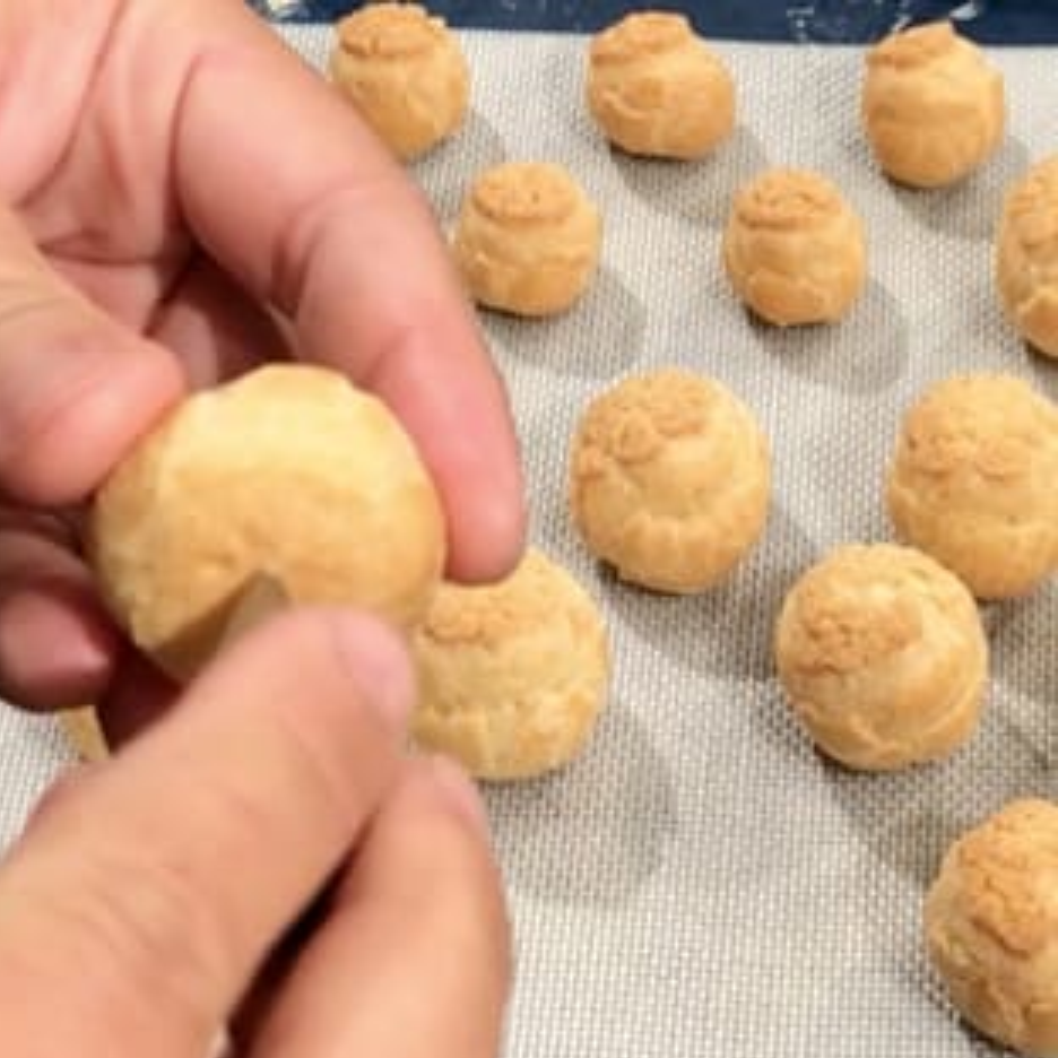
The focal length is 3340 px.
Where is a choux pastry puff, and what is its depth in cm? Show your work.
Position in the image: (266, 513)
Edge pixels: (89, 557), (425, 473)
Apparent size = sqrt((425 - 89)^2 + (557 - 473)^2) = 346 px
Actual size ≈ 3.9 cm
Depth = focal length * actual size / apparent size = 3340 * 3.9 / 346 = 37.6 cm
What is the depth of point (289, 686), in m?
0.326
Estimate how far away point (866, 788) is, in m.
0.538
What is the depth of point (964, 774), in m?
0.540
